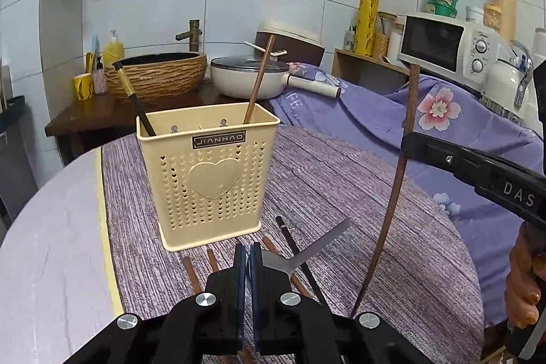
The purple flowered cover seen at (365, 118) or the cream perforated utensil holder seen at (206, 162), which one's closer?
cream perforated utensil holder

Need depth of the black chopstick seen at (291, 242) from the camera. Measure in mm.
316

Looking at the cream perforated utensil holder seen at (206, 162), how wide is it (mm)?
130

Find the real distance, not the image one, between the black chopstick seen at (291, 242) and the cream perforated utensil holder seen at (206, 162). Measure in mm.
153

